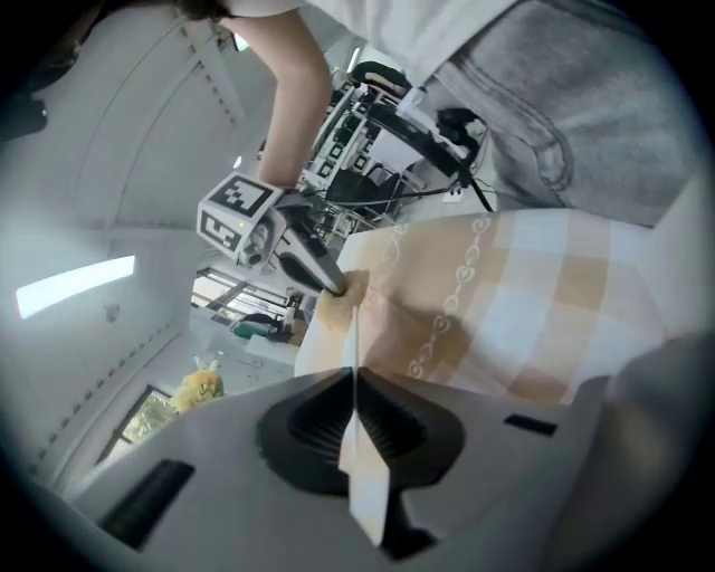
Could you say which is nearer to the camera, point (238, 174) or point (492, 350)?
point (492, 350)

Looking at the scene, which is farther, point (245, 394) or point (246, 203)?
point (246, 203)

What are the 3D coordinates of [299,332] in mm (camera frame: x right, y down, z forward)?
(-1094, 941, 3138)

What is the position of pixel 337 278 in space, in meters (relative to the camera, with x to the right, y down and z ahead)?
(-0.023, -0.007, 0.209)

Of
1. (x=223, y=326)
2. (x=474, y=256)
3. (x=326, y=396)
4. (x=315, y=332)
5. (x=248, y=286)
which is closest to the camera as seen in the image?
(x=326, y=396)

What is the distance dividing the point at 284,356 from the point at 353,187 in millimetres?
2824

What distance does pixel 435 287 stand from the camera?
6.41 inches

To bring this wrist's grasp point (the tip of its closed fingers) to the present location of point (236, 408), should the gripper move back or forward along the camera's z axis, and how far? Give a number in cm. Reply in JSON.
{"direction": "back", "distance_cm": 5.9}

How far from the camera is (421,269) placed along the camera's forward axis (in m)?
0.190

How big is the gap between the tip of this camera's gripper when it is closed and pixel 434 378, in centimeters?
6.4

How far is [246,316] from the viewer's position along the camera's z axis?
9.395ft

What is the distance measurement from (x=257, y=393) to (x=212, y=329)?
136.24 inches

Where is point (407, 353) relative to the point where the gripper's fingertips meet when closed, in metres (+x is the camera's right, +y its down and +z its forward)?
(0.044, 0.017, 0.051)

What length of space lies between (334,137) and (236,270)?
3751mm

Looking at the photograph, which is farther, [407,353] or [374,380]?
[407,353]

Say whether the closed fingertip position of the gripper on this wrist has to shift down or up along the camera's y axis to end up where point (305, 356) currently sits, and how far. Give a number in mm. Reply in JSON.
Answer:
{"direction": "down", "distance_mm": 208}

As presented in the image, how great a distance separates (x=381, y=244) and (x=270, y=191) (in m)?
0.211

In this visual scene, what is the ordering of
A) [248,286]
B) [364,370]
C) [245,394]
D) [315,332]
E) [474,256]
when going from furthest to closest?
[248,286] → [315,332] → [474,256] → [364,370] → [245,394]

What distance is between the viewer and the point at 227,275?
12.157 feet

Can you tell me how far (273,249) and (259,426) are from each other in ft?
0.603

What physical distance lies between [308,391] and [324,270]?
139mm

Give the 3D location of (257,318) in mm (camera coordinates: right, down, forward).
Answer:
(-1893, 667, 2943)

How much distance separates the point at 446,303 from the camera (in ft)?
0.472

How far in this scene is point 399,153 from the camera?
4.505 feet

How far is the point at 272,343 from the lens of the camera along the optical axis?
9.167 feet

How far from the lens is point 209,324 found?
243.4 cm

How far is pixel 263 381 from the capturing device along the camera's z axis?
2015 mm
